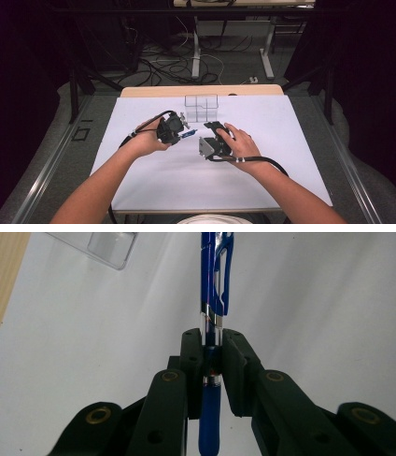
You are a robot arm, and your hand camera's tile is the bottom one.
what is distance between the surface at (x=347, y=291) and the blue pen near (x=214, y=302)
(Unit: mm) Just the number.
152
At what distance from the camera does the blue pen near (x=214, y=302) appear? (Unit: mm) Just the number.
91
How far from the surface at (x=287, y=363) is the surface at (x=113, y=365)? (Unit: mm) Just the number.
187
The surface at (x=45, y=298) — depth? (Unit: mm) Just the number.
258
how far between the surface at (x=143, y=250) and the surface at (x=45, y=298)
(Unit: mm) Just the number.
147
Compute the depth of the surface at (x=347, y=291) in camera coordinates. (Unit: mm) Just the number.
176
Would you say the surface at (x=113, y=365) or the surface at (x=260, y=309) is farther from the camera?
surface at (x=113, y=365)
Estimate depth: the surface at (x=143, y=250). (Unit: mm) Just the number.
223
